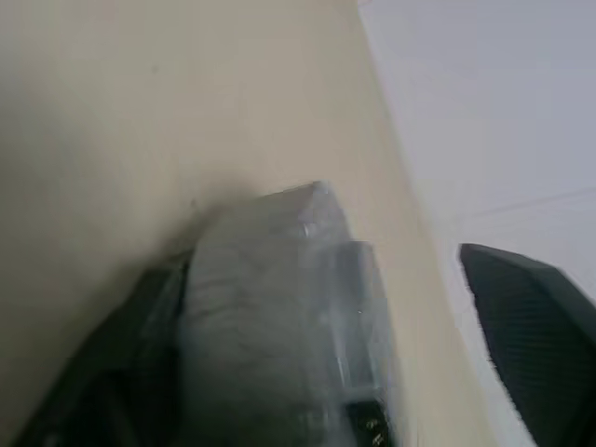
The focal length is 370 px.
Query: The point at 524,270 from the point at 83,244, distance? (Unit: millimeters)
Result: 92mm
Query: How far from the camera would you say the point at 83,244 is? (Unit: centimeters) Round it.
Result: 8cm.
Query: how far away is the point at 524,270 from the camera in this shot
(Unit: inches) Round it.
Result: 3in.
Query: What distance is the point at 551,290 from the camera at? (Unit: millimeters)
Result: Roughly 69mm.
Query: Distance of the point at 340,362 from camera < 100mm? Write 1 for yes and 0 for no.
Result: 1
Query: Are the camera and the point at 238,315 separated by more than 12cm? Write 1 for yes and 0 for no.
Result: 0
